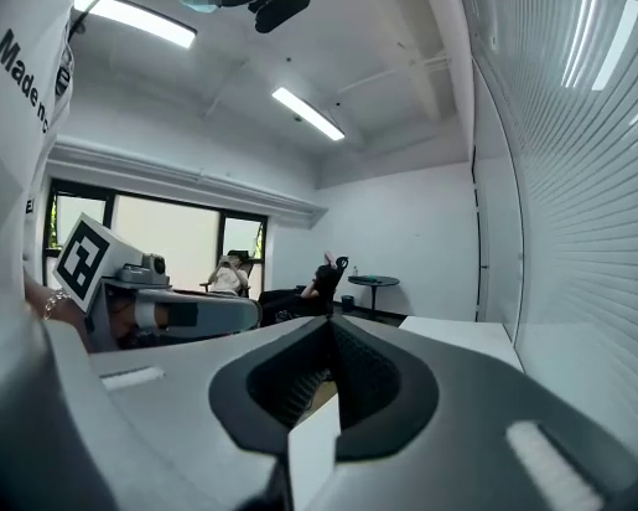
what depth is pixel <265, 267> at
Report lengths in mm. It's 3746mm away.
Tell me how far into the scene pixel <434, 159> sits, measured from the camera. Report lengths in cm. That's 252.9cm.
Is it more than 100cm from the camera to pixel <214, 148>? Yes
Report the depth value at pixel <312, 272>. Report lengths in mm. 4313mm or so.
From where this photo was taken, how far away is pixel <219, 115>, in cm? 234.2cm from the camera.
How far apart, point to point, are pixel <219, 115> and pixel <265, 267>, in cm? Best guess: 284.9cm.
